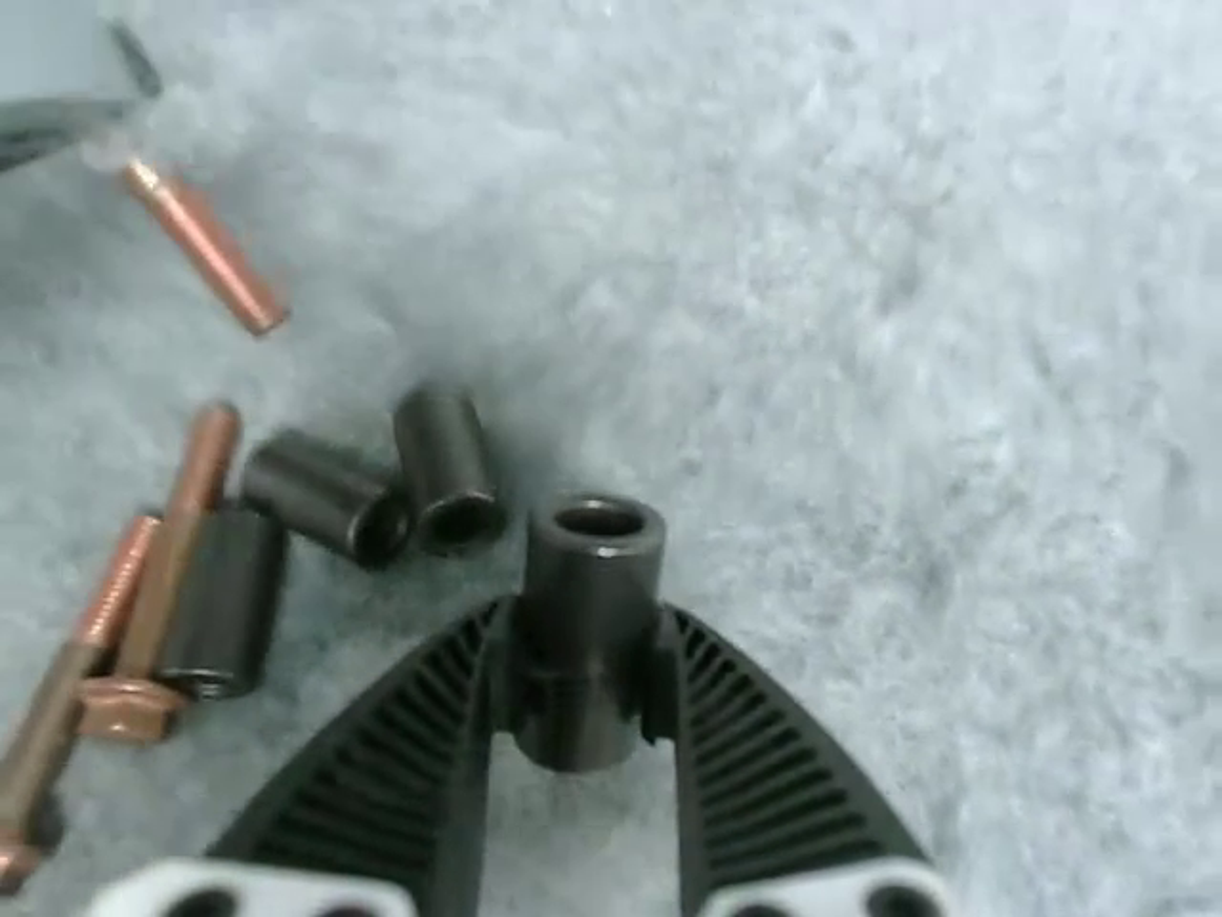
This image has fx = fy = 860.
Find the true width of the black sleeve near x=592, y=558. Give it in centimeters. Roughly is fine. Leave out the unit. 2
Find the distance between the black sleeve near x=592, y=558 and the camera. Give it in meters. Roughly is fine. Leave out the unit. 0.11
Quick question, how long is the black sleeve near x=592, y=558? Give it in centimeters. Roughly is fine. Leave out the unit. 4
